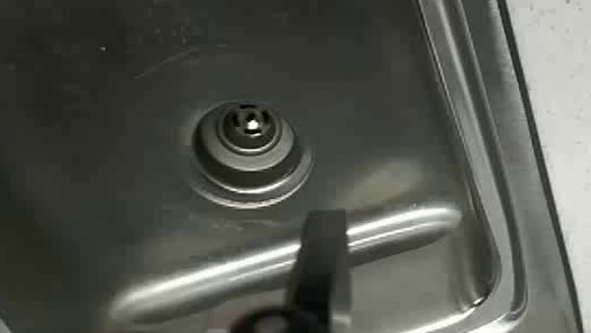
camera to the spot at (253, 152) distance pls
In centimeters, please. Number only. 69.0
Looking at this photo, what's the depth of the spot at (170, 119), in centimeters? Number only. 66.9
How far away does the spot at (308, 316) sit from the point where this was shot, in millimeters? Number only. 120
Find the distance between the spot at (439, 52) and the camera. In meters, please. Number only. 0.511
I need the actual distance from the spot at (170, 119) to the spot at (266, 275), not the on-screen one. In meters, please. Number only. 0.157
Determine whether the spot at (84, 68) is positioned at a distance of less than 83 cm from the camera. yep
